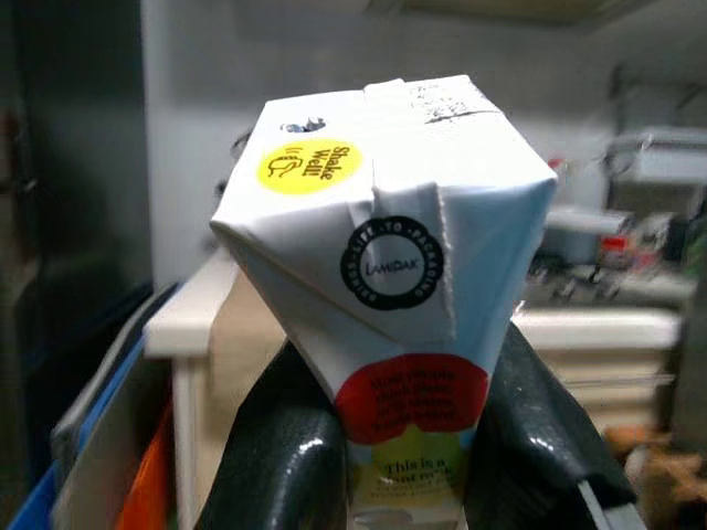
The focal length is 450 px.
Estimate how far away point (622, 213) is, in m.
1.057
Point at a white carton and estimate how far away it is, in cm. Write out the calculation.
Position in the image: (383, 226)
Opposite edges: (230, 249), (504, 329)
Apparent size = √((504 - 230)² + (329 - 249)²) = 285 px
Real size ≈ 3.6 cm
Depth = focal length × real size / apparent size = 450 × 3.6 / 285 = 5.7 cm
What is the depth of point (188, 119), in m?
0.937
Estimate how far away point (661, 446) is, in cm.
65.0
